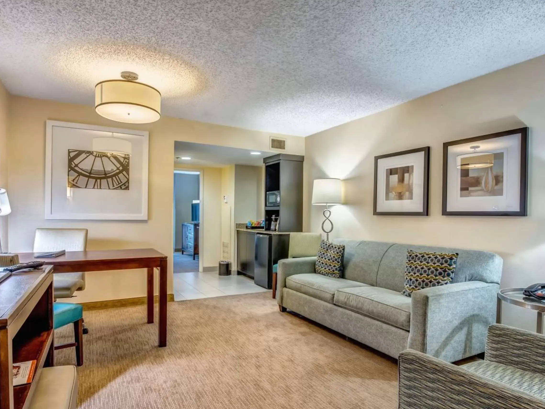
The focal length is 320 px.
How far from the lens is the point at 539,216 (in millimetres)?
2566

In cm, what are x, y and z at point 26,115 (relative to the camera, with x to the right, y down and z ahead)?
(-269, -97, 344)

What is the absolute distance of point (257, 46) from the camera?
2.41 meters

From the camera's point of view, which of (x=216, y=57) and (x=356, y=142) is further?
(x=356, y=142)

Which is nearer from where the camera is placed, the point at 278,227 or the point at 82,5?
the point at 82,5

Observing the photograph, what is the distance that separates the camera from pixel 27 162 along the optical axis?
342 centimetres

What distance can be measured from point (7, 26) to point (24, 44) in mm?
255

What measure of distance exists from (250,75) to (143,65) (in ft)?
2.98

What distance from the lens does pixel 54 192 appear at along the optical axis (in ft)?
11.5

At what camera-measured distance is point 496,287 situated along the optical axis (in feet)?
8.54

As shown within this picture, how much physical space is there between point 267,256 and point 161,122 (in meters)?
2.43

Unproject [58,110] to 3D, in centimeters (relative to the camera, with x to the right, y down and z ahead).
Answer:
(-244, -107, 360)

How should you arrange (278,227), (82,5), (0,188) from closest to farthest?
(82,5), (0,188), (278,227)

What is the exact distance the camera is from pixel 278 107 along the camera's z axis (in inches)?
150

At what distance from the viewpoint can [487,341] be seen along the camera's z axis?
1.72 meters

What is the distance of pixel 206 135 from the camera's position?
446 cm

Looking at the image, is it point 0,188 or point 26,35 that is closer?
point 26,35

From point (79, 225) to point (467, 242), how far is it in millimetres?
4067

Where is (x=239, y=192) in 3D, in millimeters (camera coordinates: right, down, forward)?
(-650, -220, 6224)

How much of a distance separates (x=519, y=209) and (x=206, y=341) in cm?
280

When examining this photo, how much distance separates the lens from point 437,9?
2.02 meters

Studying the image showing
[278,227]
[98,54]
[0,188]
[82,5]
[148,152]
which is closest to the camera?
[82,5]

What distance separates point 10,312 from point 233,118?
3698 millimetres
